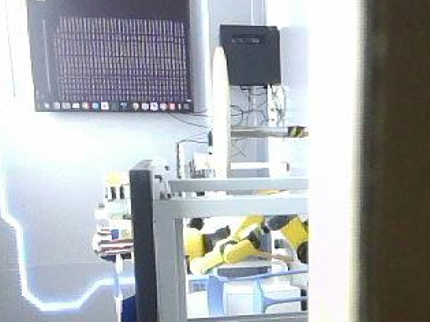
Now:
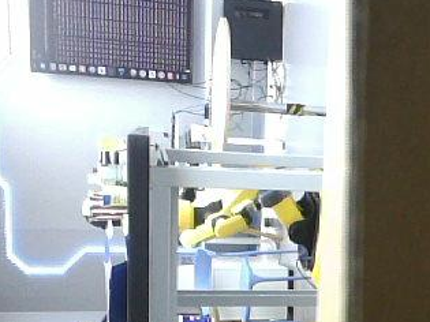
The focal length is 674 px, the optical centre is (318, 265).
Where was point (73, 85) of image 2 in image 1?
[76, 122]
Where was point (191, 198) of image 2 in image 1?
[199, 226]
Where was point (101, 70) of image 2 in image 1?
[104, 105]
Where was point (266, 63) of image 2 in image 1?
[266, 87]
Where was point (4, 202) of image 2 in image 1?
[17, 242]
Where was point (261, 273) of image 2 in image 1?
[273, 295]
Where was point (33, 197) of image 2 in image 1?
[44, 234]
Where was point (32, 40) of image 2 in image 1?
[35, 81]
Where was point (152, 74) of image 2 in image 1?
[154, 106]
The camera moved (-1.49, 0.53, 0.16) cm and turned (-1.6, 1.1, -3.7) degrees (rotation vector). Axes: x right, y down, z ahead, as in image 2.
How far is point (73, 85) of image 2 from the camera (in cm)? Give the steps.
Match in image 1: (76, 122)
Lens distortion: small
With the camera's turn undone = (76, 122) rotated by (1.6, -1.1, 3.7) degrees = (70, 85)
Disparity in x = 70 - 73 = -3 px, too small to triangulate
Depth by eye ≈ 616.8 cm
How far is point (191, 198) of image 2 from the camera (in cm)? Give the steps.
Match in image 1: (199, 226)
Lens distortion: small
With the camera's turn undone = (199, 226) rotated by (1.6, -1.1, 3.7) degrees = (189, 199)
Disparity in x = 189 - 191 = -2 px, too small to triangulate
Depth by eye ≈ 432.1 cm
